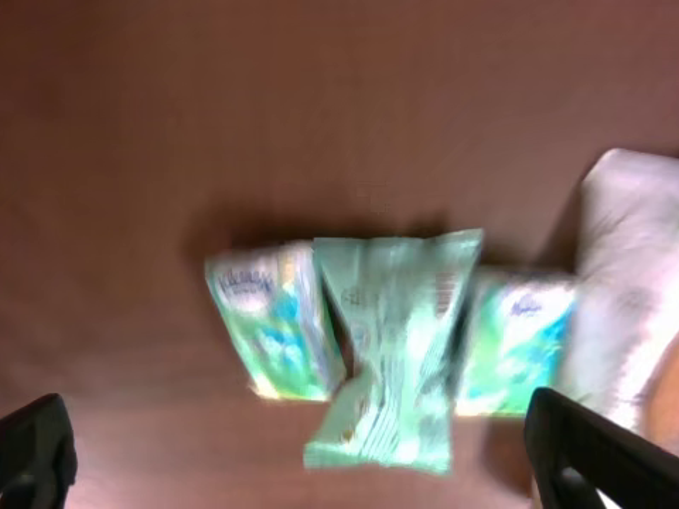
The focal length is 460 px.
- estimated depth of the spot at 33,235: 230 millimeters
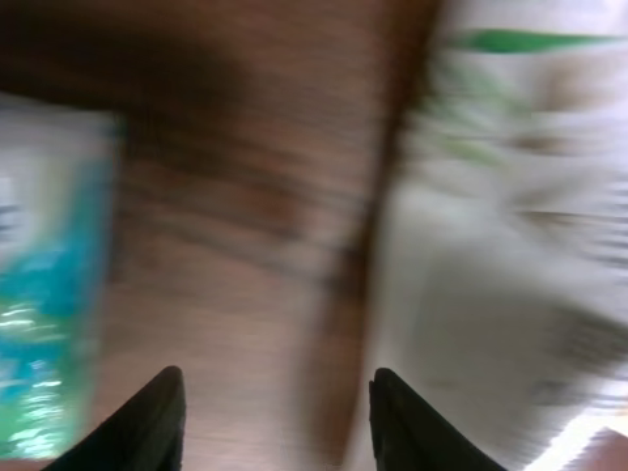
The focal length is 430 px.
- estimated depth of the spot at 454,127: 104 millimeters
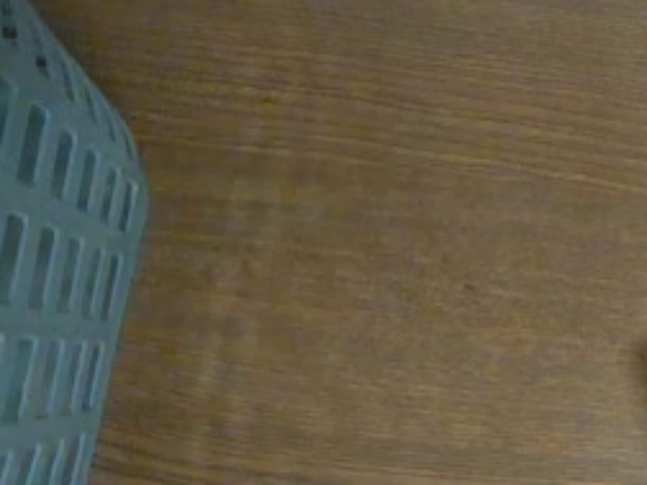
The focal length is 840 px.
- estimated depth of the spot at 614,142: 392 millimeters
